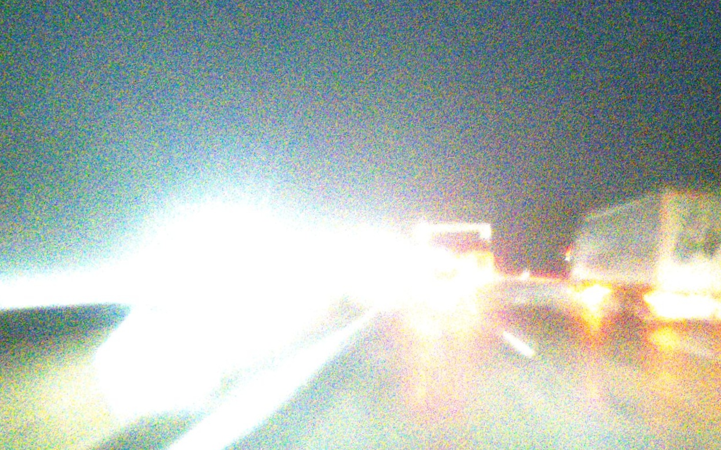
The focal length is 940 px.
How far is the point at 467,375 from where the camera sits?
13615 mm

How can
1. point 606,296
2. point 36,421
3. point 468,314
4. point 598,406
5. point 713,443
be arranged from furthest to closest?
point 606,296, point 468,314, point 598,406, point 713,443, point 36,421

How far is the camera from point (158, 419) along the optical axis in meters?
9.52

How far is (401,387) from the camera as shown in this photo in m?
12.3

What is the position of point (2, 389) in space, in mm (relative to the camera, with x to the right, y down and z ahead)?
(-2513, 1113, 6819)

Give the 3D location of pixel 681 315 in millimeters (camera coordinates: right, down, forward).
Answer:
(9100, 2455, 25910)

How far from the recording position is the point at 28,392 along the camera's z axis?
282 inches

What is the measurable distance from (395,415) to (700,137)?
61.4 ft

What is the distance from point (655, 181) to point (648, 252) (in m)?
1.91

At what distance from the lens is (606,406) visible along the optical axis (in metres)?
10.5

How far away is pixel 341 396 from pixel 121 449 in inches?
133

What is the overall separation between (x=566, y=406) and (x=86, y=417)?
5.30 m

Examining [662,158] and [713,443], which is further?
[662,158]

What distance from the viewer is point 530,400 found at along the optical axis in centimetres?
1097

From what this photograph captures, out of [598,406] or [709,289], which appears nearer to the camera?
[598,406]

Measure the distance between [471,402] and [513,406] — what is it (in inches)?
20.7

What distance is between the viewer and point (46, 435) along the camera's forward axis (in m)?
7.26

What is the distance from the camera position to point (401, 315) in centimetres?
3086

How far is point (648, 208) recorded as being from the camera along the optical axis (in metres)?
26.1

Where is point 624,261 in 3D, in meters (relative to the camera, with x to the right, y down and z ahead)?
(7.51, 0.99, 26.18)

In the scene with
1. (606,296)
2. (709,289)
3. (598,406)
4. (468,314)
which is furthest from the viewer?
(606,296)

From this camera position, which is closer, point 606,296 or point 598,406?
point 598,406

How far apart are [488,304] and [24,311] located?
20.3m
